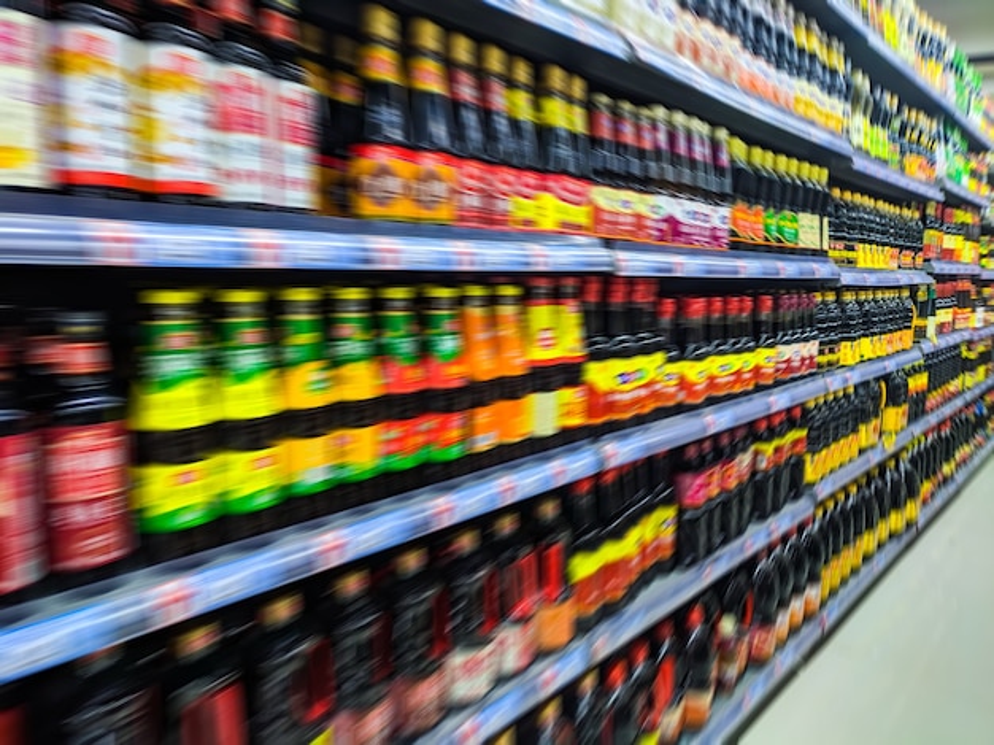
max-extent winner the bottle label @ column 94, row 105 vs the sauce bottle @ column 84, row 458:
the sauce bottle
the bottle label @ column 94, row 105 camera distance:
0.993m
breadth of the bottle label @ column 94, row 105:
0.063m
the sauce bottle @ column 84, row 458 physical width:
0.073m
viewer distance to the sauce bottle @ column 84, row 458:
1.006m
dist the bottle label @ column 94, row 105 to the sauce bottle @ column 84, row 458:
0.318m
